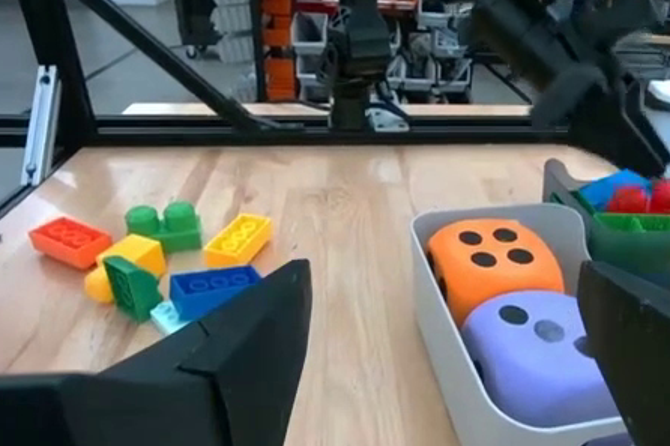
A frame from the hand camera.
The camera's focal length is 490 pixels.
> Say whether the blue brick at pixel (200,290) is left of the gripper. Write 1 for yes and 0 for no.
1
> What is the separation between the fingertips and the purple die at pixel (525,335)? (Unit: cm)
~16.7 cm
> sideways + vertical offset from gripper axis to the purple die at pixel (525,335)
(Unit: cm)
Right: 5.4 cm / down: 10.3 cm
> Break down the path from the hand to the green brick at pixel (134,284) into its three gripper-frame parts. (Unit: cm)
Left: 20.8 cm / down: 12.8 cm / forward: 21.3 cm
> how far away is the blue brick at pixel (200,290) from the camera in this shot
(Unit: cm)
~36.7 cm
